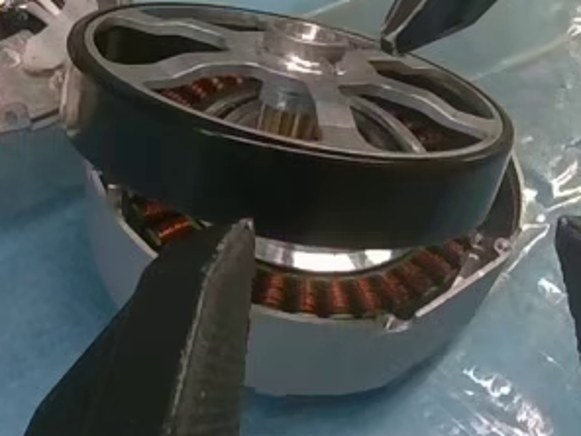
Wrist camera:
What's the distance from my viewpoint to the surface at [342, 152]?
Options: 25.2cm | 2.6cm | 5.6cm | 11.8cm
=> 11.8cm
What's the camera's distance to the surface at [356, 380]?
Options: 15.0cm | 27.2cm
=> 15.0cm
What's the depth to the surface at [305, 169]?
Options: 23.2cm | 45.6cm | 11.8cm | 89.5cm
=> 11.8cm
